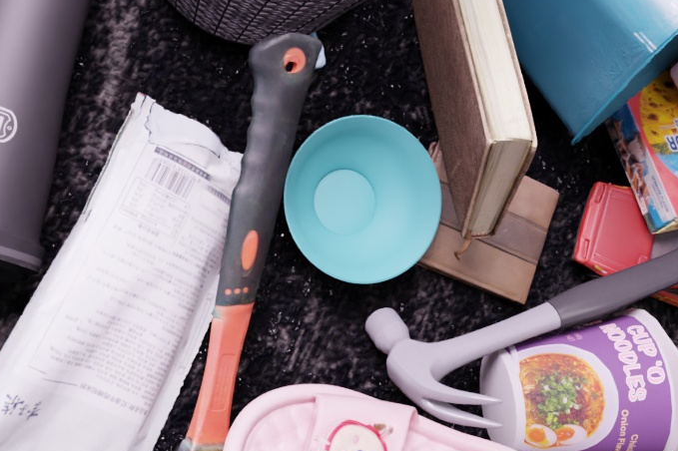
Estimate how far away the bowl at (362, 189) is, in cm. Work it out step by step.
Endpoints: (361, 115), (361, 284)
Actual span ≈ 12.5 cm
Span in the image = 284 - 115 = 169 px
Focal length ≈ 920 px
Depth = focal length * actual span / span in the image = 920 * 12.5 / 169 = 68.0 cm
